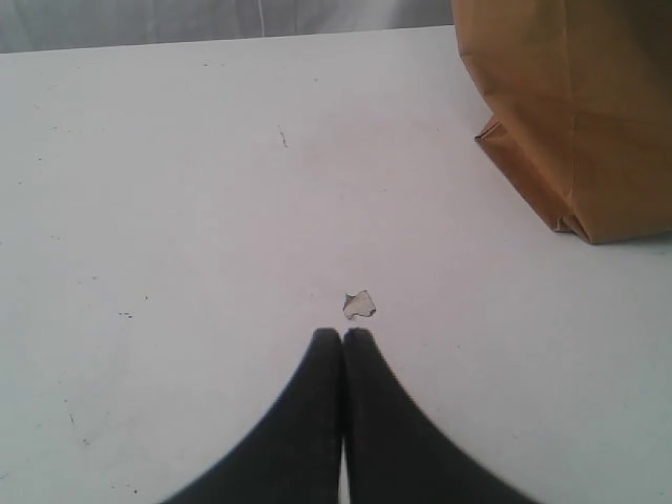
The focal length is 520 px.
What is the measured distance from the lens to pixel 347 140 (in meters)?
0.503

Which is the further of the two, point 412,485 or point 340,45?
point 340,45

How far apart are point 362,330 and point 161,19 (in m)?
0.583

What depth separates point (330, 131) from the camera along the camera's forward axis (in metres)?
0.515

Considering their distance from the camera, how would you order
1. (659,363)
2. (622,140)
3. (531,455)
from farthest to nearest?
1. (622,140)
2. (659,363)
3. (531,455)

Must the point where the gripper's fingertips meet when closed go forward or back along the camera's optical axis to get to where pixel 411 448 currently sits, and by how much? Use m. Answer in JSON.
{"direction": "back", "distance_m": 0.049}

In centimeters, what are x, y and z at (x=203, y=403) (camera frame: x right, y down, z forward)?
(-7.0, 9.3, 27.7)

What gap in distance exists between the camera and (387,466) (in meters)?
0.066

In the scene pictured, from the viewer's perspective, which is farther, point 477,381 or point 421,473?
point 477,381

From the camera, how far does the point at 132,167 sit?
0.457 m

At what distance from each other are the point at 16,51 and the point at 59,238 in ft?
1.532

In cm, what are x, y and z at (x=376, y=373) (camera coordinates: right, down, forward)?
(0.8, 2.6, 9.4)

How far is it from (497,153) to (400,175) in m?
0.098

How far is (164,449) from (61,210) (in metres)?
0.233

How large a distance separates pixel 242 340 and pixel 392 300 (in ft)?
0.328

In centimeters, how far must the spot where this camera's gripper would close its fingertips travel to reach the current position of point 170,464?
17.4

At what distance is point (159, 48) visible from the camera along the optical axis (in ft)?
2.230

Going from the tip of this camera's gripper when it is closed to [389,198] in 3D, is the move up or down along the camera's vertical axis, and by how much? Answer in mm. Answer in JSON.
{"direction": "up", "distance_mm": 56}

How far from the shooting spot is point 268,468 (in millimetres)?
66

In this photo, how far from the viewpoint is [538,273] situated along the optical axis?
1.200 ft

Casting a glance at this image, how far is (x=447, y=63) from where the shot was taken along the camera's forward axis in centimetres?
65.6

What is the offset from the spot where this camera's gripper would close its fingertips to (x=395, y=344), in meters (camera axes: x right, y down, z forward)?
(0.035, 0.038, 0.191)

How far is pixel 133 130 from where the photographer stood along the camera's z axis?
0.509 meters

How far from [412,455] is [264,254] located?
30.9cm

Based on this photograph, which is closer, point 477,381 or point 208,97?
point 477,381

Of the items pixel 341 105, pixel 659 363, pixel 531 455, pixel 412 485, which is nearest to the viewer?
pixel 412 485

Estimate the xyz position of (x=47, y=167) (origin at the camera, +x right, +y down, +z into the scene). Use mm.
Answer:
(-249, -53, 455)
